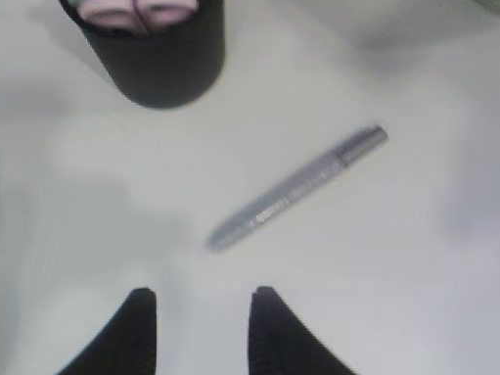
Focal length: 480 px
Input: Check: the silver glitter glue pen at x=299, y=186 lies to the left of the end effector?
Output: no
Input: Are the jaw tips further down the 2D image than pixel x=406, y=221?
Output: yes
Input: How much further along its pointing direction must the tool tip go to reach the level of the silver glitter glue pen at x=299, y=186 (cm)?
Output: 18.2
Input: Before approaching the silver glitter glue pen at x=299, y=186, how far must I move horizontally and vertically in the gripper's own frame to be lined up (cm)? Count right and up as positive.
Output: (6.3, -3.1)
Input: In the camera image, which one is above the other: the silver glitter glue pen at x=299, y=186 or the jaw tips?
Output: the silver glitter glue pen at x=299, y=186
